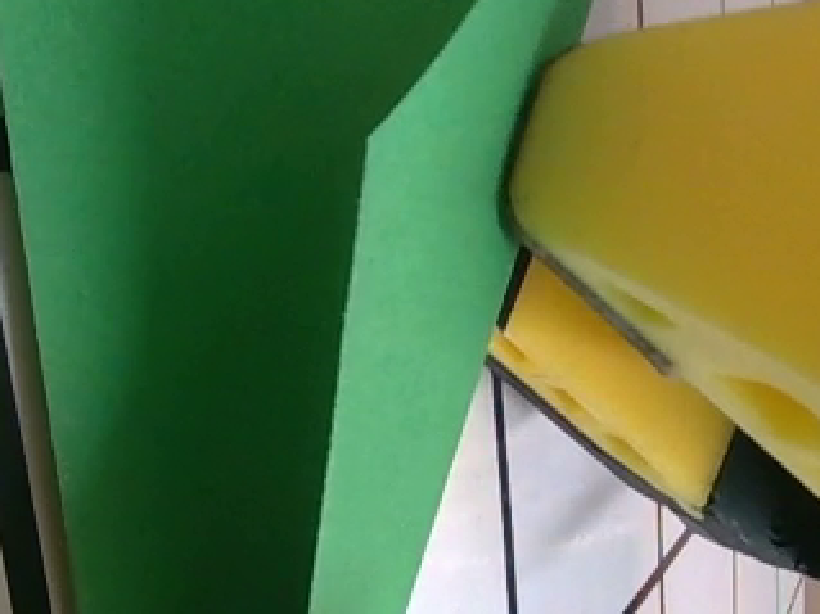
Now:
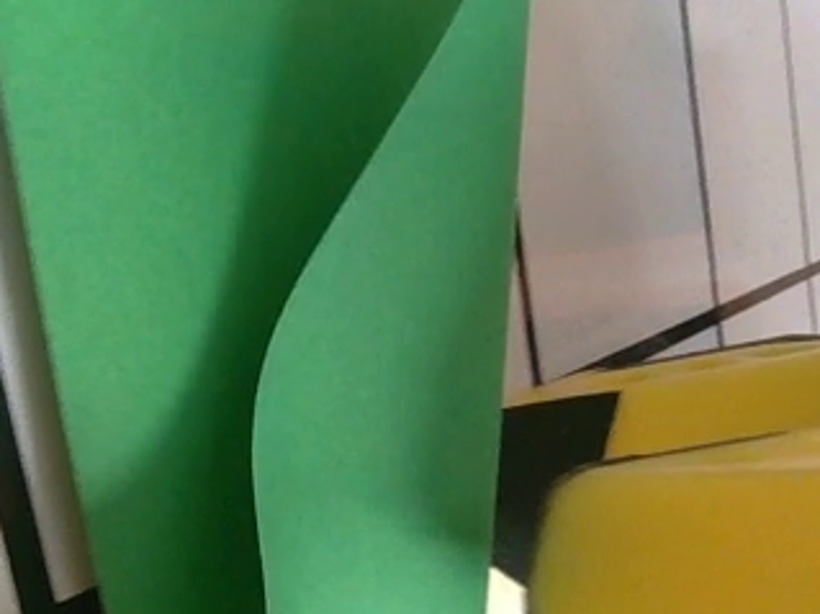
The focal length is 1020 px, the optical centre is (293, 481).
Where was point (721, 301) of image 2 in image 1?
hidden
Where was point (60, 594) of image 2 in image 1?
out of view
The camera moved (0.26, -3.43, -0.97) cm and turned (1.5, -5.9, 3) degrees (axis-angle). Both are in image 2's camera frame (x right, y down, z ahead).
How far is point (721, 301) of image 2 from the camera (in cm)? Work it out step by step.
Match in image 1: hidden, so can't triangulate
Estimated depth ≈ 23.9 cm
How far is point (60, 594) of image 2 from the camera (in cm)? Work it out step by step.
Match in image 1: out of view, so can't triangulate
Estimated depth ≈ 8.7 cm
